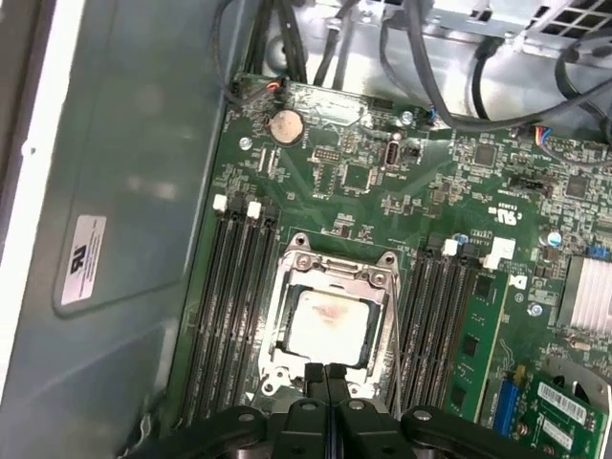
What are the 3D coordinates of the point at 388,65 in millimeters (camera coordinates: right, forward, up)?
(56, 247, 110)

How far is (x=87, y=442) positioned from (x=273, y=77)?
0.21 meters

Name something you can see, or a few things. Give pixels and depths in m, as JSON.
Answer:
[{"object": "small silver-grey square cpu", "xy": [325, 320], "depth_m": 0.226}, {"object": "green motherboard", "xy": [363, 191], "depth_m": 0.234}]

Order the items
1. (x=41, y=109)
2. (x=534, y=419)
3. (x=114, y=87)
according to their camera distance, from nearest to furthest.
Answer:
(x=41, y=109) → (x=114, y=87) → (x=534, y=419)

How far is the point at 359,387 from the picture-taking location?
0.745ft

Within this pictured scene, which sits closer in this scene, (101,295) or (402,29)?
(101,295)

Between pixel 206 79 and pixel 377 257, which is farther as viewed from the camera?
pixel 377 257

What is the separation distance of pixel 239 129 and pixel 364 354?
0.16 m

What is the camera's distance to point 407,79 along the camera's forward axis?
246 mm

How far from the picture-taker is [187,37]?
170 mm

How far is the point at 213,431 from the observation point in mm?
97

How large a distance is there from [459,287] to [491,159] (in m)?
0.08

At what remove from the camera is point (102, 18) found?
0.11m

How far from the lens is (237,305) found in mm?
235

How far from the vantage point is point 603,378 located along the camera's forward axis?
17.1cm

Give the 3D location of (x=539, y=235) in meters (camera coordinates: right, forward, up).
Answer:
(0.144, 0.229, -0.001)

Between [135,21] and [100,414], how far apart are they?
162 mm

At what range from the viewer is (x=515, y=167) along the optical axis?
0.23 metres
